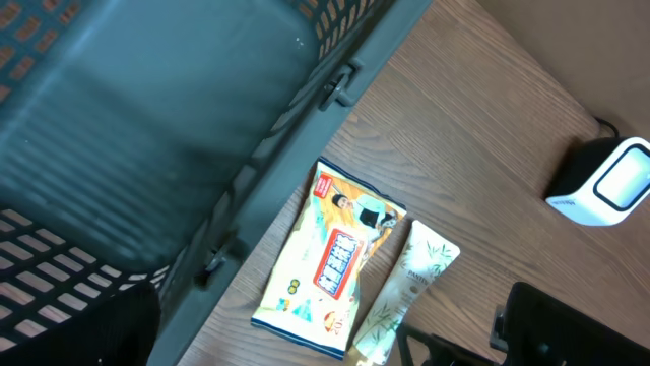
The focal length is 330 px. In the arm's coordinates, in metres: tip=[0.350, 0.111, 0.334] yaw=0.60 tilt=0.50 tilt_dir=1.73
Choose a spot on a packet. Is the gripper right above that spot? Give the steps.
Packet: at (348, 218)
Spot straight below the gripper: (265, 208)
Gap right in the image ~ 0.097 m
Gap up in the image ~ -0.009 m
Image right, in the arm's axes = (cos(yaw), sin(yaw)) = (cos(0.60), sin(0.60)) = (0.825, 0.565)
Image up, in the arm's axes = (-sin(yaw), cos(yaw)) = (-0.565, 0.825)
Move = gap right * image right + gap up * image up = 0.097 * (0.825, 0.565) + (-0.009) * (-0.565, 0.825) = (0.085, 0.047) m
Target = tip + move = (0.350, 0.111) + (0.085, 0.047) = (0.435, 0.158) m
Length of the move = sqrt(0.085**2 + 0.047**2) = 0.097 m
Lined up (within 0.02 m)? 0.097 >= 0.02, so no
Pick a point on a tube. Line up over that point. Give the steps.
Tube: at (430, 253)
Spot straight below the gripper: (265, 208)
Gap right in the image ~ 0.214 m
Gap up in the image ~ -0.059 m
Image right, in the arm's axes = (cos(yaw), sin(yaw)) = (cos(0.60), sin(0.60)) = (0.825, 0.565)
Image up, in the arm's axes = (-sin(yaw), cos(yaw)) = (-0.565, 0.825)
Move = gap right * image right + gap up * image up = 0.214 * (0.825, 0.565) + (-0.059) * (-0.565, 0.825) = (0.210, 0.072) m
Target = tip + move = (0.350, 0.111) + (0.210, 0.072) = (0.560, 0.183) m
Length of the move = sqrt(0.210**2 + 0.072**2) = 0.222 m
Lined up already (within 0.02 m)? 0.222 >= 0.02, so no
